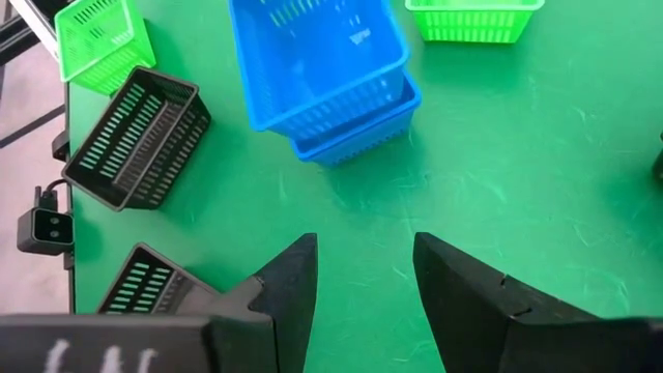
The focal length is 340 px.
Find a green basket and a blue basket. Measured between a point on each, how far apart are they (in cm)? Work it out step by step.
Green basket: pixel (472, 21), depth ≈ 30.0 cm
Blue basket: pixel (323, 52), depth ≈ 32.9 cm
Offset in the image plane ≈ 13.7 cm
Depth offset = 32.9 - 30.0 = 2.9 cm
Total distance = sqrt(offset in the image plane^2 + depth offset^2) = sqrt(13.7^2 + 2.9^2) = 14.0 cm
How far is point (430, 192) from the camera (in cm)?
29.8
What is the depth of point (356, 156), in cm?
33.1
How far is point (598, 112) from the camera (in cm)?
27.7
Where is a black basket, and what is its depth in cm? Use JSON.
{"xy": [127, 162], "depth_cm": 41.3}
